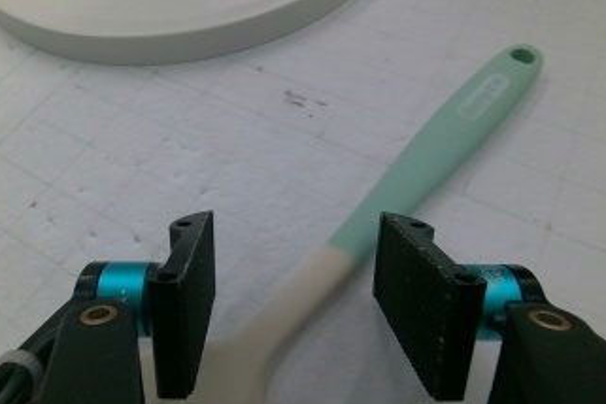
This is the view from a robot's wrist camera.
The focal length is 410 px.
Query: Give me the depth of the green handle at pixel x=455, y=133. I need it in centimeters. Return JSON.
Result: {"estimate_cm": 12.5}
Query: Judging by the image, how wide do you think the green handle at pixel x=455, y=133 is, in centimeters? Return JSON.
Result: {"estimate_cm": 1.6}
